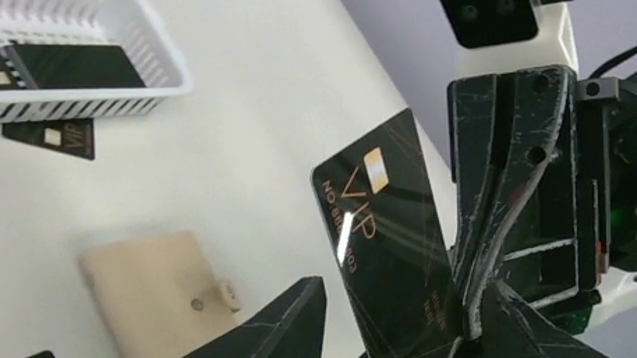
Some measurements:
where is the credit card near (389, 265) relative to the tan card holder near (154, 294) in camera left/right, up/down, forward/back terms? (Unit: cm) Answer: 14.4 centimetres right, 3.1 centimetres up, 17.2 centimetres back
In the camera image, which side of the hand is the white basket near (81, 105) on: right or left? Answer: left
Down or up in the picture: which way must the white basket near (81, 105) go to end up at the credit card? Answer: down
